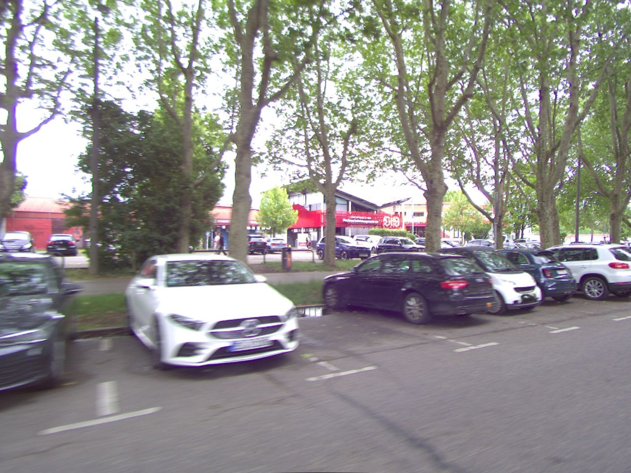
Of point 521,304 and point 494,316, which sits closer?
point 494,316

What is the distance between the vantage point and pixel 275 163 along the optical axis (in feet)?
85.8

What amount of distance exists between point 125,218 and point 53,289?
10.8m

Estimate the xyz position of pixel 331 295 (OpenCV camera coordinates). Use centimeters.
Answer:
(44, 147, 1016)

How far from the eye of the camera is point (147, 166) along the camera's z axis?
15094mm

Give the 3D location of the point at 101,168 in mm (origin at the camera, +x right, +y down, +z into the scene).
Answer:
(-8505, -2608, 15697)

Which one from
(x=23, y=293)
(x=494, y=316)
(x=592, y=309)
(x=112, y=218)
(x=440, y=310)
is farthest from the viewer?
(x=112, y=218)

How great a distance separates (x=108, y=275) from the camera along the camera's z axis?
14.4 meters

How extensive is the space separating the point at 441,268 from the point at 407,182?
24.4 m

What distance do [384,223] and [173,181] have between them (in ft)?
124

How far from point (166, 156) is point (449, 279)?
1299 cm

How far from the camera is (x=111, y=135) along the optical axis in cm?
1530

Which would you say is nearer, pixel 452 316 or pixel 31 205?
pixel 452 316

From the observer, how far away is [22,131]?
1507 centimetres

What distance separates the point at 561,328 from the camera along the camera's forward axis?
7109mm

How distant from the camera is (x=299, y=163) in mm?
22538

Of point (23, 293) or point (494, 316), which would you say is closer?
point (23, 293)

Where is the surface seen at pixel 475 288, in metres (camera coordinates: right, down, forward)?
(3.20, 1.00, 7.69)

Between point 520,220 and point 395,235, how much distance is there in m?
25.4

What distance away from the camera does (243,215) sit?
10.4 metres

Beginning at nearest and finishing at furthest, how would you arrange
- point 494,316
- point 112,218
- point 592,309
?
1. point 494,316
2. point 592,309
3. point 112,218

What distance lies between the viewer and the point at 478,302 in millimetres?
7521

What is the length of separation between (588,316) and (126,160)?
1536 cm
